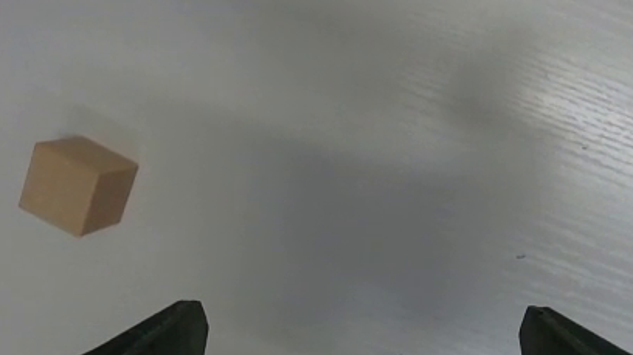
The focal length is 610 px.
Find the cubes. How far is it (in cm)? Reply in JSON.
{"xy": [76, 182], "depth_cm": 23.9}
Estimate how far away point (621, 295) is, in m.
0.24
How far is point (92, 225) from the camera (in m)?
0.25
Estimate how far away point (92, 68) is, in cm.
25.8
